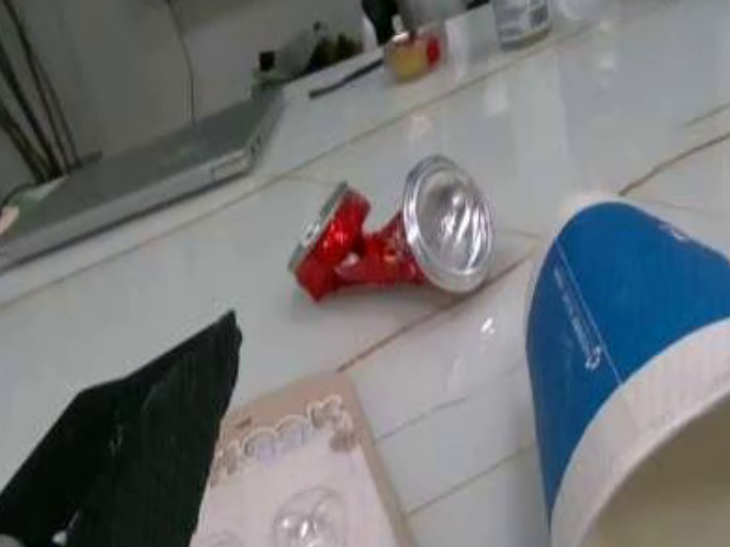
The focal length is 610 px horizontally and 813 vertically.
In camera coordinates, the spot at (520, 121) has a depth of 463 millimeters.
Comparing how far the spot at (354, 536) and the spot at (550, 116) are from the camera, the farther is the spot at (550, 116).
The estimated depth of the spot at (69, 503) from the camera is 76 millimeters.
